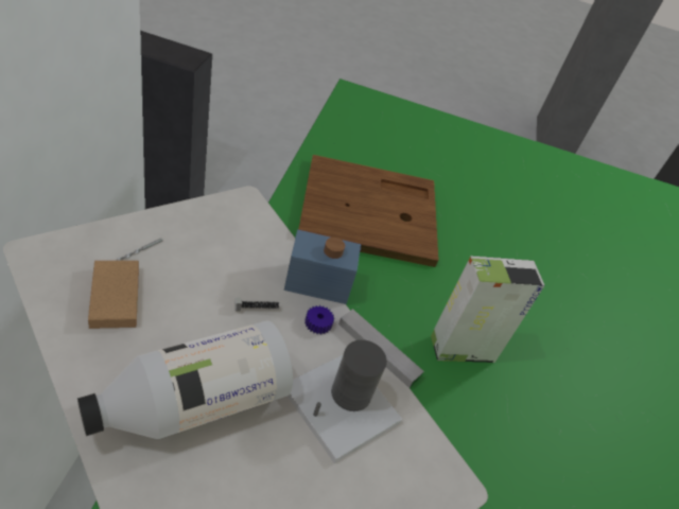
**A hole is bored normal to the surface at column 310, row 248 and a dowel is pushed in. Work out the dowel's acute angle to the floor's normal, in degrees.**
0

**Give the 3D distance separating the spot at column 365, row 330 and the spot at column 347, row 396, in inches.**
3.7

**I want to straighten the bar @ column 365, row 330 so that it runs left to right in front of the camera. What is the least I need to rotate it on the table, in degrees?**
44

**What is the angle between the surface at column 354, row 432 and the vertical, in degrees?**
90

